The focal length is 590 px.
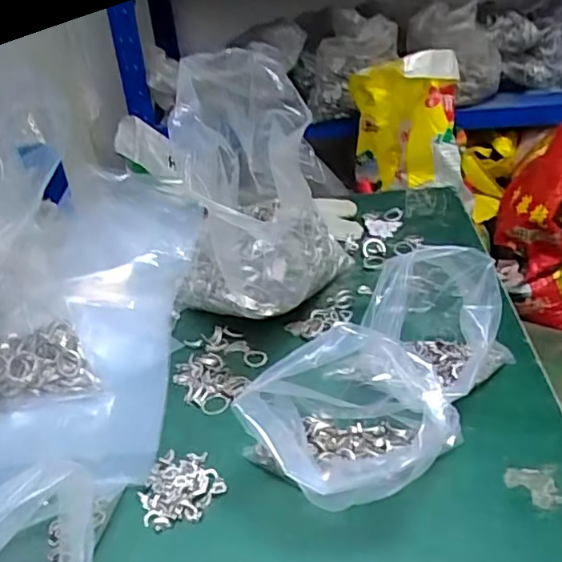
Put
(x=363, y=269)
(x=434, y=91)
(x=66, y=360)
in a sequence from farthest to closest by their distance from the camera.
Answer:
(x=434, y=91) → (x=363, y=269) → (x=66, y=360)

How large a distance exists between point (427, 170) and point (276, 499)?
55.02 inches

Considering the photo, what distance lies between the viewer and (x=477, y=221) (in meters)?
1.801

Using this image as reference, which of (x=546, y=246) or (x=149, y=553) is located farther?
(x=546, y=246)

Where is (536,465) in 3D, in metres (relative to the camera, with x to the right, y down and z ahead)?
(0.161, 0.116, 0.371)

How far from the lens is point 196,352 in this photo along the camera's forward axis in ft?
1.663

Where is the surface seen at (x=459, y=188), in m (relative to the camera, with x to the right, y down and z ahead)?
(0.491, -0.254, 1.615)

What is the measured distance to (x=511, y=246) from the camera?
166.9 cm

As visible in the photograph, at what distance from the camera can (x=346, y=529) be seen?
1.120 feet

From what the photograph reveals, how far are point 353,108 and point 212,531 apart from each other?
65.73 inches

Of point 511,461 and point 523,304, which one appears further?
point 523,304

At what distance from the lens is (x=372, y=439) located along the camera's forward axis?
397mm

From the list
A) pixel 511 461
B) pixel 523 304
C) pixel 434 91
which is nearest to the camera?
pixel 511 461

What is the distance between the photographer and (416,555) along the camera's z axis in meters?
0.326

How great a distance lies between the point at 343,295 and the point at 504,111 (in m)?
1.454

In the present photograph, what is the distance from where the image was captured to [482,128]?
70.20 inches

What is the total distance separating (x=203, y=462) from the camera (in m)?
0.403

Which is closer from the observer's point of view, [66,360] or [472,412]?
[472,412]

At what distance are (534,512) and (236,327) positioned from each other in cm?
27.9

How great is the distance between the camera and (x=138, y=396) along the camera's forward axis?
0.465 metres

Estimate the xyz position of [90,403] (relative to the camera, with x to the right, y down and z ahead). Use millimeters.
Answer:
(-152, 98, 472)

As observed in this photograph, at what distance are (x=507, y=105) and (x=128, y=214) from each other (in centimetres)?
147.6

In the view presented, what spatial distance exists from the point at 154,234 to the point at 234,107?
0.203 metres
